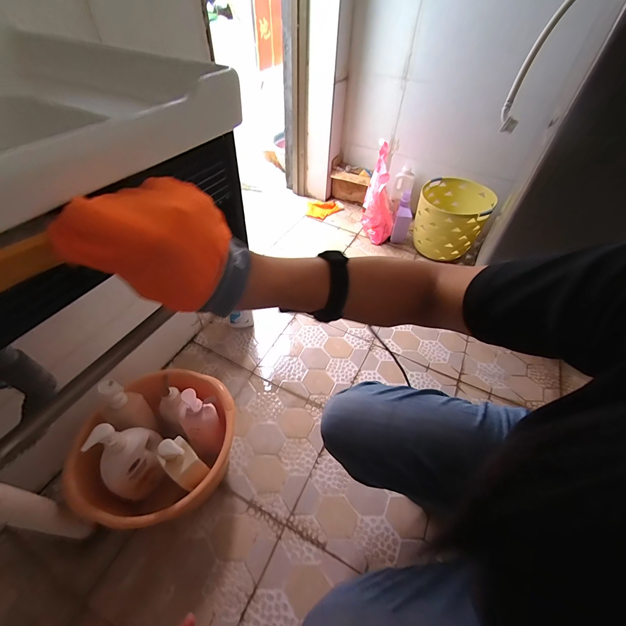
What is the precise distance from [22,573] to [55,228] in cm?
87.4

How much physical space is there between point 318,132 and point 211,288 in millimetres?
1544

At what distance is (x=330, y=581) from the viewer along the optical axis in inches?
26.96

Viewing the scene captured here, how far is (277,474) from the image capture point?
0.825 metres

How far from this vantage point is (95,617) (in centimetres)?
61.4

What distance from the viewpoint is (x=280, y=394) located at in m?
0.968

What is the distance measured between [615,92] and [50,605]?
5.112 ft

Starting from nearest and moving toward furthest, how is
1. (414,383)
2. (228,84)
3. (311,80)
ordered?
(228,84) → (414,383) → (311,80)

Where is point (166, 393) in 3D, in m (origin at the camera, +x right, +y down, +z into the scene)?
(-0.345, 0.190, 0.737)

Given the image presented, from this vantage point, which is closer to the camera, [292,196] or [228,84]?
[228,84]

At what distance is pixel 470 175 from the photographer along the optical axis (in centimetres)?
142.4

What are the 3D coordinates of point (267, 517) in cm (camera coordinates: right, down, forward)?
(-11.1, 49.7, 75.7)

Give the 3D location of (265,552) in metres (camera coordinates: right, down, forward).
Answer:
(-0.109, 0.549, 0.716)

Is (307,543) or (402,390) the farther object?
(307,543)

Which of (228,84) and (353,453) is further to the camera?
(353,453)

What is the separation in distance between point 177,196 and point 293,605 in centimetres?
82.8

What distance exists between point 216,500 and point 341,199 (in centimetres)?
154.4

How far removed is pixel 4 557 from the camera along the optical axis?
66.7cm

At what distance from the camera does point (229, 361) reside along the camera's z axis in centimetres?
104.1

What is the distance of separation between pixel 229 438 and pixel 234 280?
0.563 m

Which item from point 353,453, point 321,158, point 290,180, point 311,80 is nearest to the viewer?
point 353,453

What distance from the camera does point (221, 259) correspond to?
26.9 centimetres

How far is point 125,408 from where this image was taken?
72.5cm
